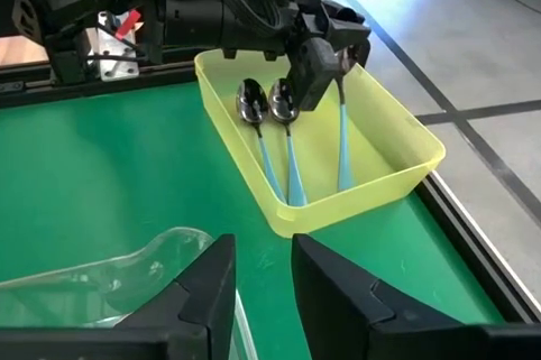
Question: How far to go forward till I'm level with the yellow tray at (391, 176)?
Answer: About 0.230 metres.

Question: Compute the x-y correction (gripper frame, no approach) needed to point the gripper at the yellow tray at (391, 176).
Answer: Right by 0.133 metres and down by 0.052 metres.

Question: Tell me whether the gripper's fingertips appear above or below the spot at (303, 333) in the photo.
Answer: Above.

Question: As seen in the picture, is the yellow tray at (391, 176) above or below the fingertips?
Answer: Above.

